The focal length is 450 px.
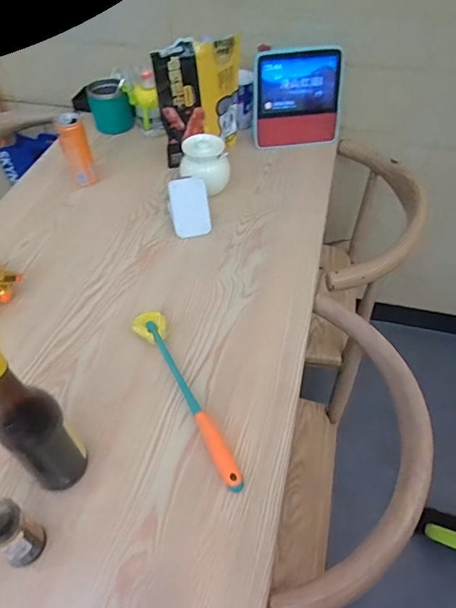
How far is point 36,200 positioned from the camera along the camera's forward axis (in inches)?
37.06

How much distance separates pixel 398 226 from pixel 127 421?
84.2 centimetres

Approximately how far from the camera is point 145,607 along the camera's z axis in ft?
1.571

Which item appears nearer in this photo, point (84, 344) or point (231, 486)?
point (231, 486)

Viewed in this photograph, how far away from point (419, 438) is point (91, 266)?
0.610 meters

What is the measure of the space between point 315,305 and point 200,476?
37.1 cm

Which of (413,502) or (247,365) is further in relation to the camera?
(247,365)

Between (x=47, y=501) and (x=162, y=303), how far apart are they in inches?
13.39

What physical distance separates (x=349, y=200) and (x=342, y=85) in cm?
32.2

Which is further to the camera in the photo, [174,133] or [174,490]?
[174,133]

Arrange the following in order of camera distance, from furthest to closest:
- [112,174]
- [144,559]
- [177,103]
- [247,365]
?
[112,174]
[177,103]
[247,365]
[144,559]

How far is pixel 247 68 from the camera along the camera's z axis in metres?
1.093

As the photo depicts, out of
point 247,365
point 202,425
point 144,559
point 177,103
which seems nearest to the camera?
point 144,559

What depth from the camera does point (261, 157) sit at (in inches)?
40.90

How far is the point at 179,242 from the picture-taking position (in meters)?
0.861

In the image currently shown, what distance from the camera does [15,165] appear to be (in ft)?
4.059

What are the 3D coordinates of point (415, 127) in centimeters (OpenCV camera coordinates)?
(51.5, -48.5, 122.5)

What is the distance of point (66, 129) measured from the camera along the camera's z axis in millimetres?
886

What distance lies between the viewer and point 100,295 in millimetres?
772

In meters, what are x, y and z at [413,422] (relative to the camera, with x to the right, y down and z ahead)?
(0.262, 0.167, 0.631)

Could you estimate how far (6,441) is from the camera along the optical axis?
0.459 metres

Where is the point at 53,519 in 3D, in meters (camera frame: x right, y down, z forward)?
(-0.210, 0.260, 0.539)

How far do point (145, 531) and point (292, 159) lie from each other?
81.4cm
